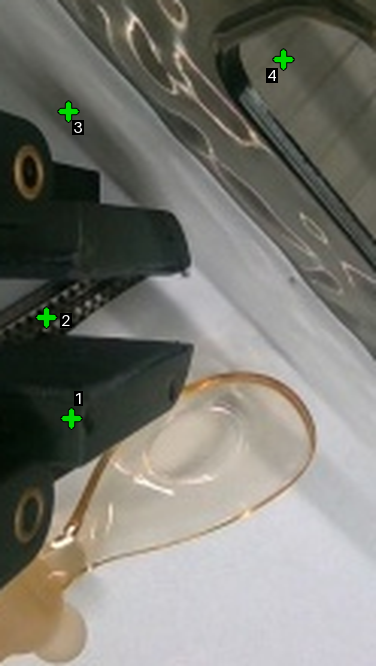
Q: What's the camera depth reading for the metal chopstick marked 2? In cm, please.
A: Approx. 9.5 cm.
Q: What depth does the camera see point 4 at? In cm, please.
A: Approx. 11.9 cm.
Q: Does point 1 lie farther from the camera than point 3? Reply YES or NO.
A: NO.
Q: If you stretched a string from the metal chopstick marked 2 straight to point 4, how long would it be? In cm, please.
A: Approx. 6.7 cm.
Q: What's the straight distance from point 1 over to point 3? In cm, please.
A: Approx. 5.7 cm.
